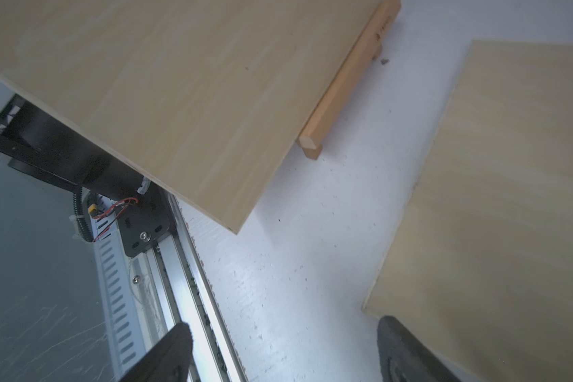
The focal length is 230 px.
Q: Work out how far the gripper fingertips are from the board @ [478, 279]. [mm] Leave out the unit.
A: 210
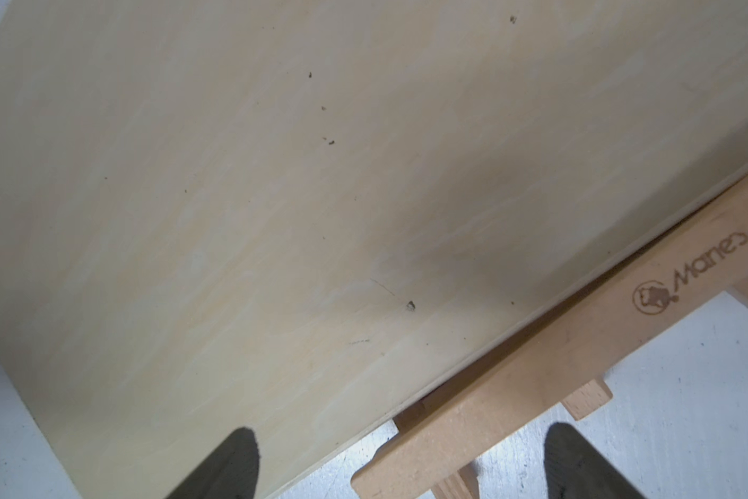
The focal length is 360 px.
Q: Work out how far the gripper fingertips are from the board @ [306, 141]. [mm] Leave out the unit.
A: 127
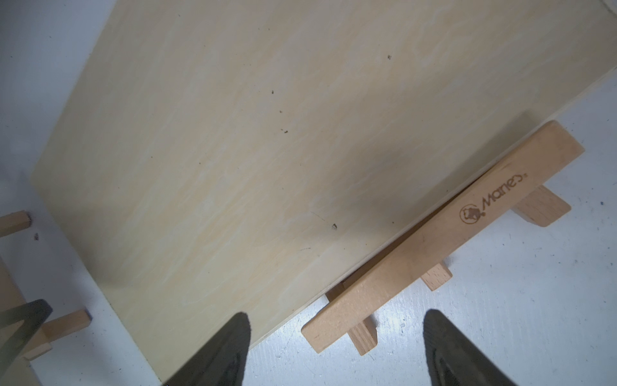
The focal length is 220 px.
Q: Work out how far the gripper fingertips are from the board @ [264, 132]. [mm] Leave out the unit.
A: 136
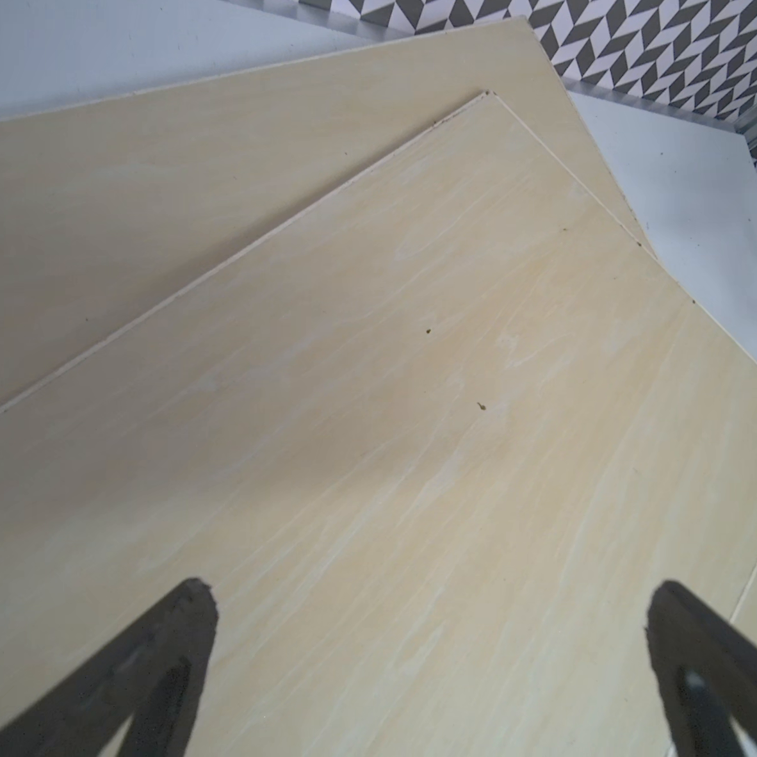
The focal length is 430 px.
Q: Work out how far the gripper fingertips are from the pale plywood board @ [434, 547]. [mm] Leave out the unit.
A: 135
